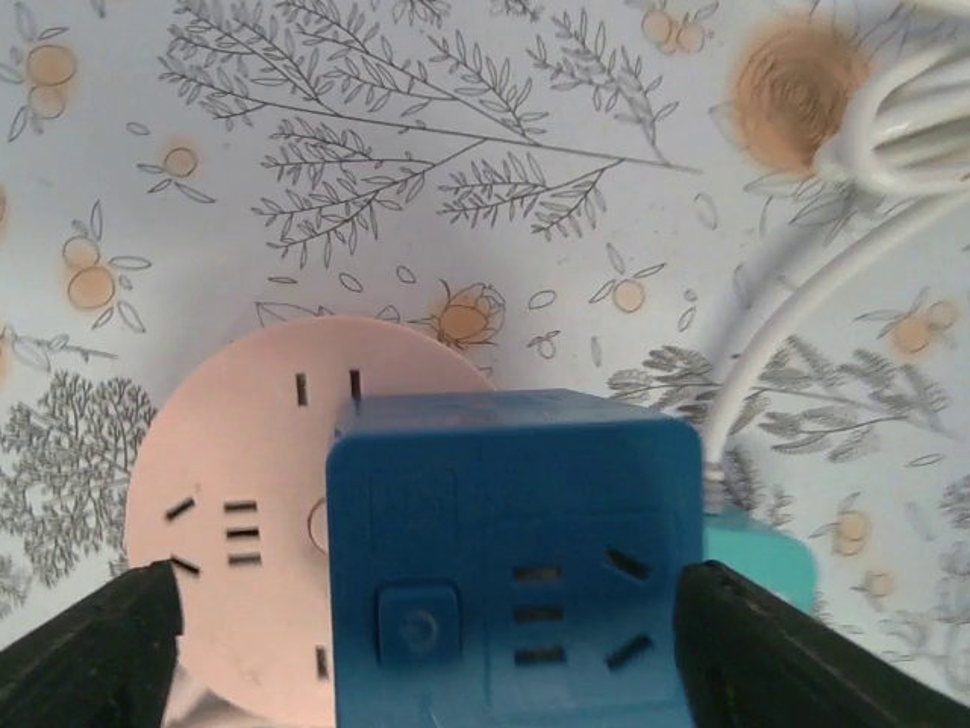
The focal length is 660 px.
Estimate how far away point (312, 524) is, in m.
0.157
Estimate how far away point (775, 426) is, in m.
0.194
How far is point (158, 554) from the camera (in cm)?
15.5
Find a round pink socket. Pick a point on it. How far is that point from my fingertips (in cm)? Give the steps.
Where the fingertips would meet: pixel (424, 599), depth ~ 9.5 cm
Round pink socket: pixel (223, 511), depth ~ 15.6 cm
Forward = object depth - fingertip depth = 15.6 - 9.5 = 6.1 cm
Right of the fingertips ~ -4.7 cm
Down from the fingertips ~ 0.1 cm
Total distance = sqrt(forward**2 + right**2 + down**2) = sqrt(6.1**2 + (-4.7)**2 + 0.1**2) = 7.7 cm
